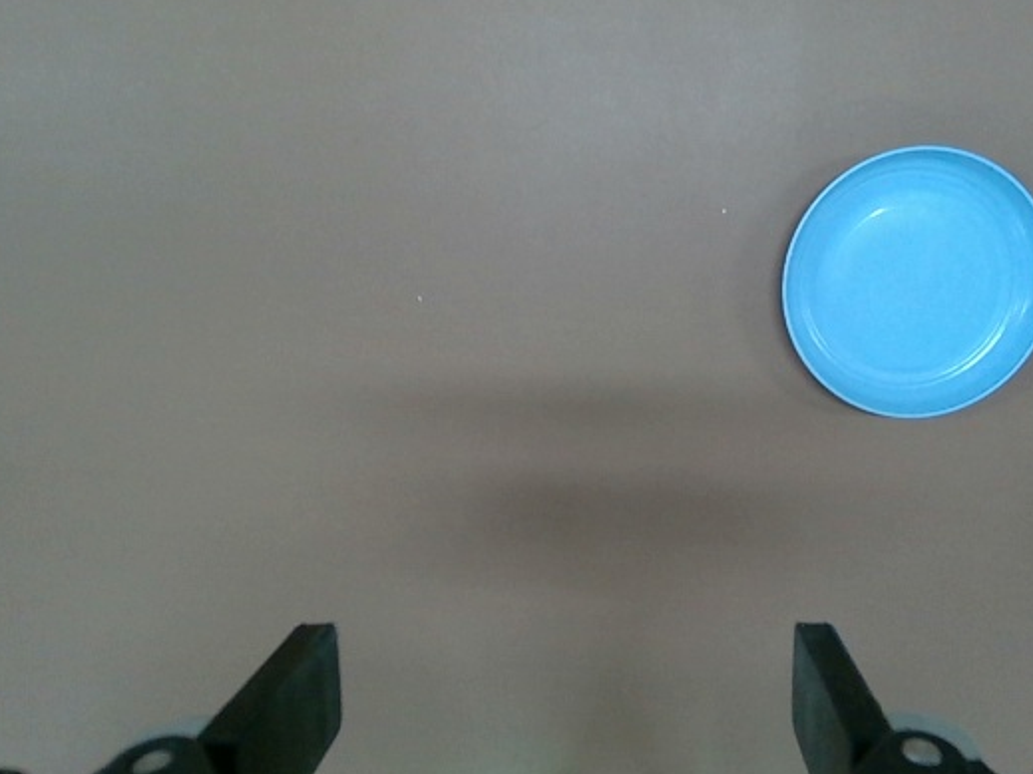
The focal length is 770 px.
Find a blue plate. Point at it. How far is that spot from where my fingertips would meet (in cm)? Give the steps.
Where the fingertips would meet: at (568, 640), depth ~ 16.4 cm
Blue plate: at (918, 269), depth ~ 57.2 cm
Forward = object depth - fingertip depth = 57.2 - 16.4 = 40.8 cm
Right of the fingertips ~ 23.4 cm
Down from the fingertips ~ -12.1 cm
Total distance = sqrt(forward**2 + right**2 + down**2) = sqrt(40.8**2 + 23.4**2 + (-12.1)**2) = 48.6 cm
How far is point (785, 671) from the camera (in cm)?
63.5
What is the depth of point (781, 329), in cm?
58.6
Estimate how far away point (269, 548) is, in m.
0.625
